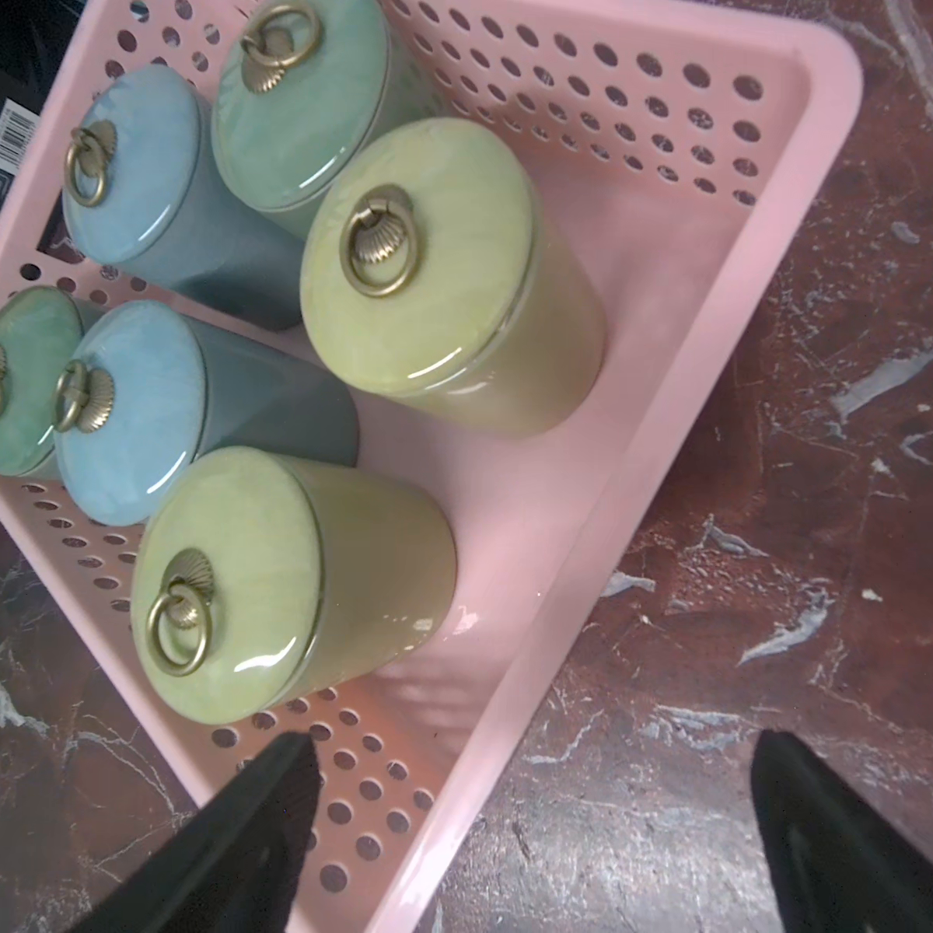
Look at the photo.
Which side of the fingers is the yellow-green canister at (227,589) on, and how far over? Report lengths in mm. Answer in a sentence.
Measured left/right from the fingertips, the yellow-green canister at (227,589) sits 91 mm left.

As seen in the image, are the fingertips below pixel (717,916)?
No.

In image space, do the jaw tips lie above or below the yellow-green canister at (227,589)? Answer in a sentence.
In the photo, the jaw tips are below the yellow-green canister at (227,589).

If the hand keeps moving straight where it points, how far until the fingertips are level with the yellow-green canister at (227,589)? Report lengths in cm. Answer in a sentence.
Measured along the approach axis, the fingertips are short of the yellow-green canister at (227,589) by 5.9 cm.

